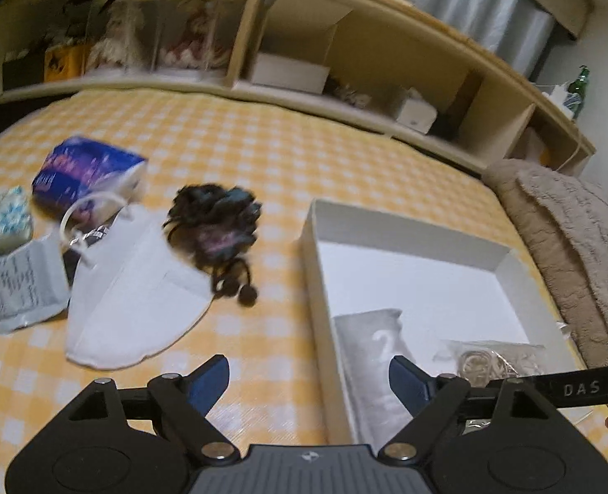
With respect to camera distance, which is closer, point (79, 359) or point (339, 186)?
point (79, 359)

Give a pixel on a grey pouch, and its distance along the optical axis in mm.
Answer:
(372, 350), 222 mm

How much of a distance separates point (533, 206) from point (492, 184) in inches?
5.70

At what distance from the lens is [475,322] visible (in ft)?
1.030

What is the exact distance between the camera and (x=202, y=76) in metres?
0.569

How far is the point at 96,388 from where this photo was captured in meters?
0.072

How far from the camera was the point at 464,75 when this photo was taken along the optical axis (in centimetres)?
74.7

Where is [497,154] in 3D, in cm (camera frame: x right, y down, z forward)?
(51.3, -26.6, 69.0)

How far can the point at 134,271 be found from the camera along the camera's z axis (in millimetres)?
228

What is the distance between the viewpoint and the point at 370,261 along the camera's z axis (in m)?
0.336

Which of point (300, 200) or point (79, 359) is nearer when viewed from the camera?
point (79, 359)

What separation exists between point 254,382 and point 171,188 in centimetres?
23.5

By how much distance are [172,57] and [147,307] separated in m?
0.594

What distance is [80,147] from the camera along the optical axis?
249 mm

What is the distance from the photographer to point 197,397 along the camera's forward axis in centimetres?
9.3

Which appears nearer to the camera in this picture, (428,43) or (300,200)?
(300,200)

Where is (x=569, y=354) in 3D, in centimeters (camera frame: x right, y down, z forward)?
(32.1, 11.6, 25.3)

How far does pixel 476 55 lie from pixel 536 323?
0.559m
